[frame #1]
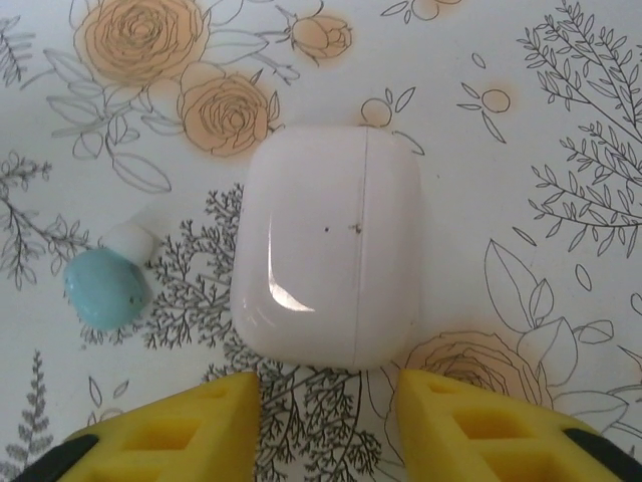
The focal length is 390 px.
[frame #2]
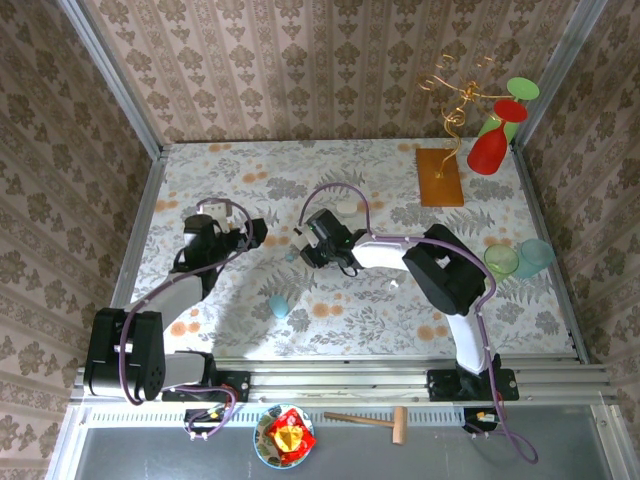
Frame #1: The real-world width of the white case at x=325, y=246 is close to 4.6cm.
